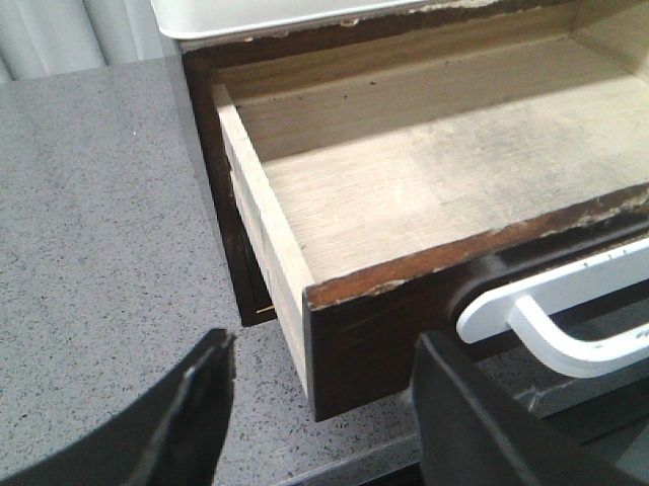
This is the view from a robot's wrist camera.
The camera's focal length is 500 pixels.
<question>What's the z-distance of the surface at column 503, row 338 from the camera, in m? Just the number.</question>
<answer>0.203</answer>
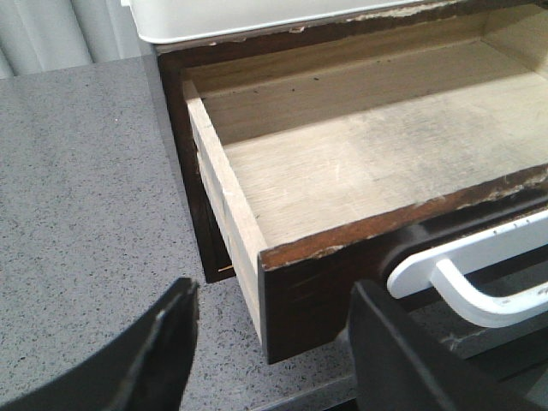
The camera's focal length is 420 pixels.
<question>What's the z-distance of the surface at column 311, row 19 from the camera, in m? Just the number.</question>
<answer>0.261</answer>
